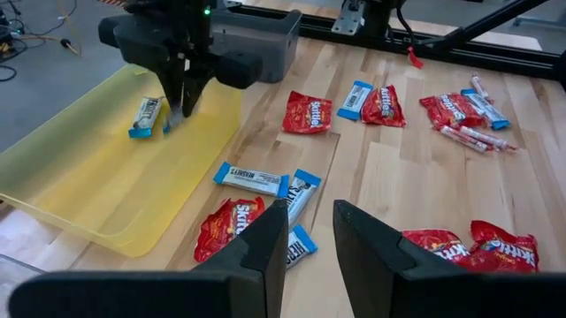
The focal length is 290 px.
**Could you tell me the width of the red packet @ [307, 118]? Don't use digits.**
seven centimetres

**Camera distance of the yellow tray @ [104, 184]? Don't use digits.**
thirty-six centimetres

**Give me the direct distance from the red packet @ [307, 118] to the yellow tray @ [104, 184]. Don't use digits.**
twenty-nine centimetres

